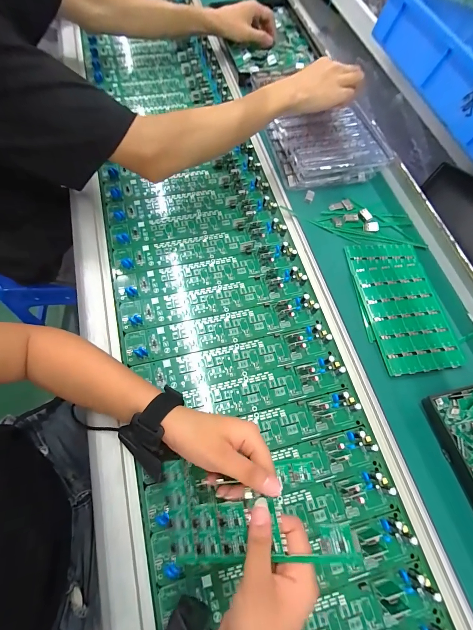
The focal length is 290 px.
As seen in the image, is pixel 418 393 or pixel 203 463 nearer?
pixel 203 463

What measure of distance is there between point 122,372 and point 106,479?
5.22 inches

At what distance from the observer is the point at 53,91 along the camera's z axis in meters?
0.333

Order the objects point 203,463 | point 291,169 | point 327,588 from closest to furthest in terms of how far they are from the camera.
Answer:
1. point 203,463
2. point 327,588
3. point 291,169

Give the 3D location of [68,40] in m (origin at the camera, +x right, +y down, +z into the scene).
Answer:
(-0.405, -0.653, 0.706)

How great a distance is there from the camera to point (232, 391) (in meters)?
0.373

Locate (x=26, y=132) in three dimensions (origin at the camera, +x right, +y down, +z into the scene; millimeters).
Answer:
(-267, -230, 364)

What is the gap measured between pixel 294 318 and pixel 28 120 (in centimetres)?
42.4

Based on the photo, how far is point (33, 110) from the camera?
0.346 metres

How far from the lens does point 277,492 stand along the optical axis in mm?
228

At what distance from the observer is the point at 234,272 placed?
1.482 feet

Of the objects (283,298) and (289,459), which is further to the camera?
(283,298)

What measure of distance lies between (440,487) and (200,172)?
0.594 metres

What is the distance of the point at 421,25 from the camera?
54.7 cm

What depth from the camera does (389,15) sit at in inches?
23.45

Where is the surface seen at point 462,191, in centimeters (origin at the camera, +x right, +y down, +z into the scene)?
(37.9, -20.6, 52.7)

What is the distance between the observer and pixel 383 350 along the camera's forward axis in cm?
40.3

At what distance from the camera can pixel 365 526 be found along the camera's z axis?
1.058ft

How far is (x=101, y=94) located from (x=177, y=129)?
0.320ft

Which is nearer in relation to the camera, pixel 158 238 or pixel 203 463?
pixel 203 463

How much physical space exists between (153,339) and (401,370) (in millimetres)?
332

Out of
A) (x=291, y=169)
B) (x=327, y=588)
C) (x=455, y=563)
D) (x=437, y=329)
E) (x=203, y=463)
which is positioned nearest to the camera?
(x=203, y=463)

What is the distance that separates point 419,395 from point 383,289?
6.05 inches
